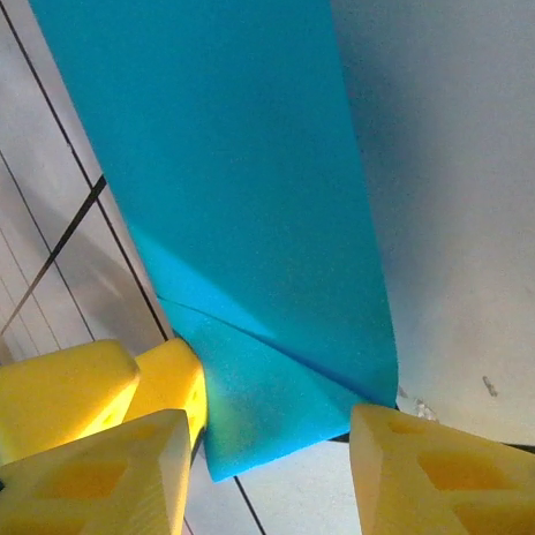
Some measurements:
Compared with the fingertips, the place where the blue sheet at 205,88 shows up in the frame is higher.
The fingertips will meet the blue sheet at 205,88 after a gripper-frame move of 13 millimetres to the left, 63 millimetres up and 30 millimetres forward.
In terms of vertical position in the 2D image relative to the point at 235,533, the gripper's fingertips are further up.
